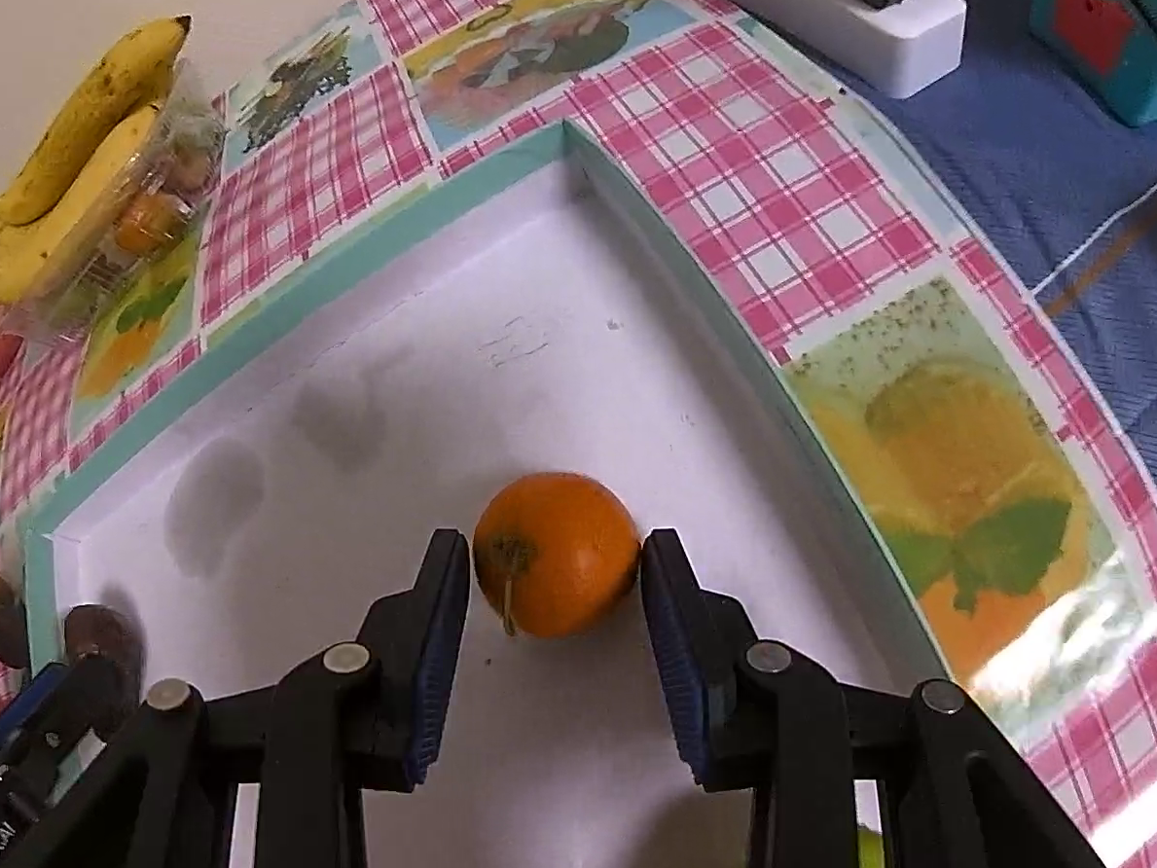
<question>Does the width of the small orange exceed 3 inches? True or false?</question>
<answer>False</answer>
